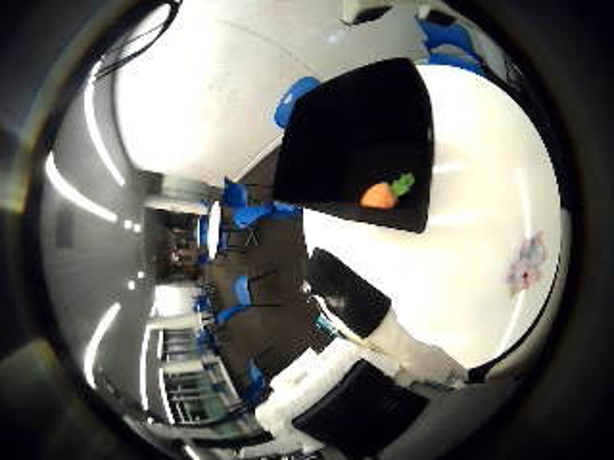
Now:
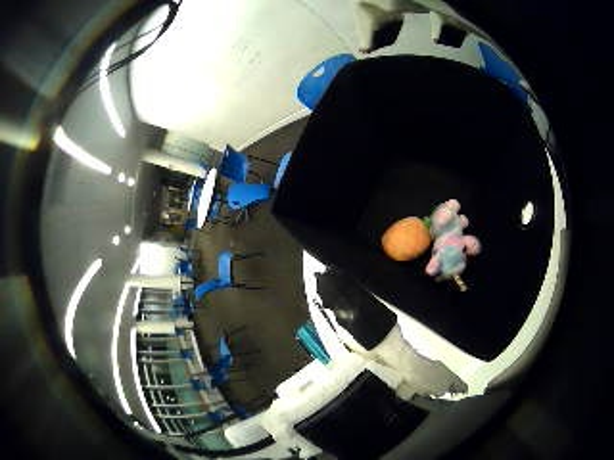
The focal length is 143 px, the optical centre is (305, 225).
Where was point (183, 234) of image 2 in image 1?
[195, 273]
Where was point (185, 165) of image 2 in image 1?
[186, 205]
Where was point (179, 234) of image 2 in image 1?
[192, 274]
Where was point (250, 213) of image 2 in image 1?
[258, 239]
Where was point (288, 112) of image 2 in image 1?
[270, 138]
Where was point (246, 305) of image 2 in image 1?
[270, 325]
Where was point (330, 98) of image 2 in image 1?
[292, 123]
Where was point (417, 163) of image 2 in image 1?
[373, 147]
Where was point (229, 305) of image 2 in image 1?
[253, 330]
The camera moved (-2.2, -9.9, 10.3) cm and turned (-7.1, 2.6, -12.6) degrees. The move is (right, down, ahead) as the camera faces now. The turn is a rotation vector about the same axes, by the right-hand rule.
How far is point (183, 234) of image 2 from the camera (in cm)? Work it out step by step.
Match in image 1: (195, 273)
Lens distortion: too large to triangulate
Depth by eye ≈ 596.4 cm
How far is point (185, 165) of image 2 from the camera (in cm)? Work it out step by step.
Match in image 1: (186, 205)
Lens distortion: too large to triangulate
Depth by eye ≈ 367.3 cm
